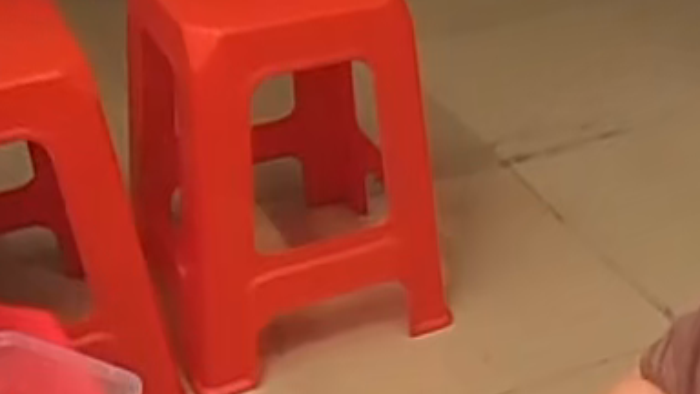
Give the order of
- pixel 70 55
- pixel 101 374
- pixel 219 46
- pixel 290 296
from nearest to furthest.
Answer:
pixel 101 374
pixel 70 55
pixel 219 46
pixel 290 296

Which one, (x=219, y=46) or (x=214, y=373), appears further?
(x=214, y=373)

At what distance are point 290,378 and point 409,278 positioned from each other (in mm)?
208

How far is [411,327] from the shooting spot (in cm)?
150.5

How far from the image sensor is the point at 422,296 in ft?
4.99

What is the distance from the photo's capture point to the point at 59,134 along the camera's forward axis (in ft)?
3.94

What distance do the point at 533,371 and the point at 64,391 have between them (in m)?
0.83

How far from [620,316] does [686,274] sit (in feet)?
0.64

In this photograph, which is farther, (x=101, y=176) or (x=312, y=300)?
(x=312, y=300)

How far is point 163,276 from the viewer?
56.87 inches

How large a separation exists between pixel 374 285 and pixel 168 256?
25.8 cm

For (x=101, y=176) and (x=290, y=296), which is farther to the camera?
(x=290, y=296)

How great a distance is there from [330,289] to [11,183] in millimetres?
413

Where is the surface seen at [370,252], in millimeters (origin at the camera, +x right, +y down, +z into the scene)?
(26, 68, 1424)

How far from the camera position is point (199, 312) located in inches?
58.46

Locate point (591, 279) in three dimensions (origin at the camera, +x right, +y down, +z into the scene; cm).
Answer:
(34.0, 11.7, 162.0)

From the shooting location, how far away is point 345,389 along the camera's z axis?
54.91 inches

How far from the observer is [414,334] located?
4.947ft

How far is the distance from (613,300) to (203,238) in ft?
1.88

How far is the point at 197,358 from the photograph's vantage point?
151.2cm

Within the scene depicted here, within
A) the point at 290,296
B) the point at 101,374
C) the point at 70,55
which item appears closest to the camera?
the point at 101,374

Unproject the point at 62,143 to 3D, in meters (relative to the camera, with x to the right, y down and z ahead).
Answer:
(-0.294, -0.055, 1.217)

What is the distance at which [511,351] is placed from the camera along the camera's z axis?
1.46 meters
